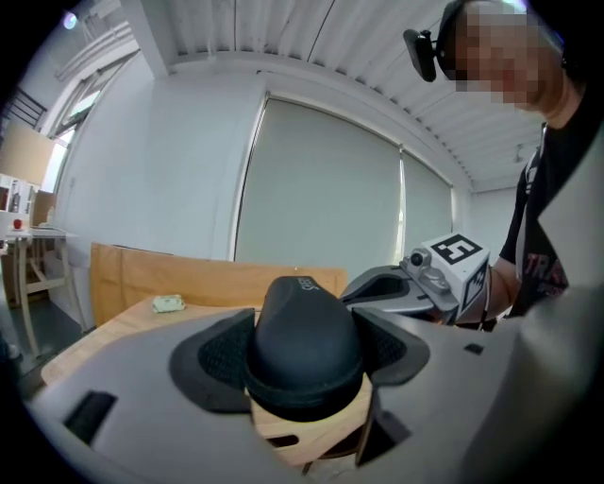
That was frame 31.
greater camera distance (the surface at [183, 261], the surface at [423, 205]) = The surface at [423, 205].
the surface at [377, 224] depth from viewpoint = 1.37 m.
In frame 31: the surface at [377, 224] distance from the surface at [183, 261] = 1.63 m.
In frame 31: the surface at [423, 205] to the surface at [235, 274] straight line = 2.33 m.
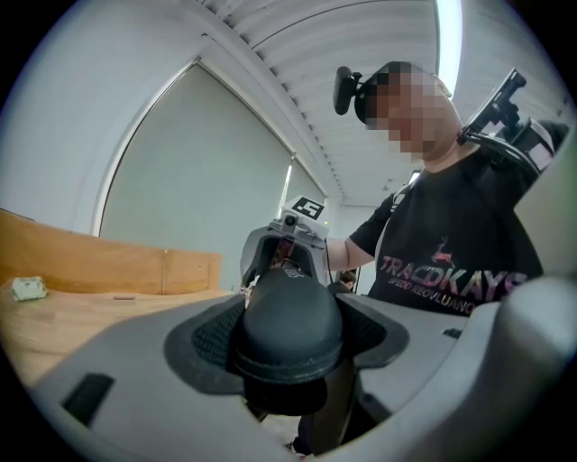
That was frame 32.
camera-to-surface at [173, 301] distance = 0.54 m.
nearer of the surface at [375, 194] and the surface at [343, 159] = The surface at [343, 159].
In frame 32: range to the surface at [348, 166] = 2.51 m.
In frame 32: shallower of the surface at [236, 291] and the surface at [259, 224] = The surface at [236, 291].
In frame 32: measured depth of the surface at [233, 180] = 1.21 m.
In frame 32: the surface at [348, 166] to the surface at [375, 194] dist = 1.42 m.
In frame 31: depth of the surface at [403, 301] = 0.12 m.
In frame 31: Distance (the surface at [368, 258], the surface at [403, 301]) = 1.35 m.
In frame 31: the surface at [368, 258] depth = 1.34 m.
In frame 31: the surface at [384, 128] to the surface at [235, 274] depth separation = 0.54 m.
